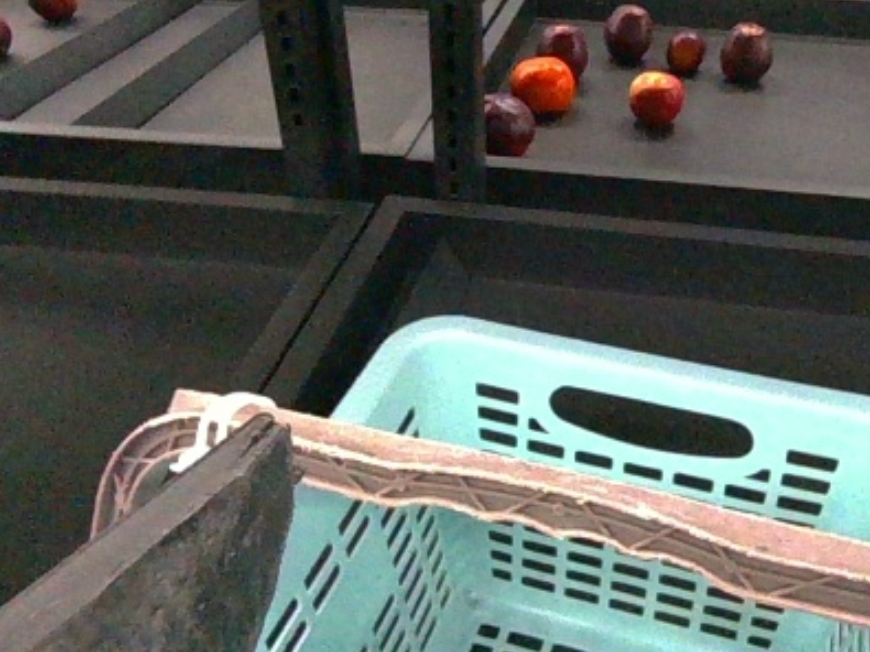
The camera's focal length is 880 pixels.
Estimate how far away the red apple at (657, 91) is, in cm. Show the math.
Real size ~ 8.0 cm
Edges: (657, 71), (657, 128)
Apparent size = 128 - 71 = 57 px
Distance = focal length * real size / apparent size = 880 * 8.0 / 57 = 123.5 cm
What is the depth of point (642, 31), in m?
1.468
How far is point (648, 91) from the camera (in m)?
1.232
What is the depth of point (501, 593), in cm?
53.7
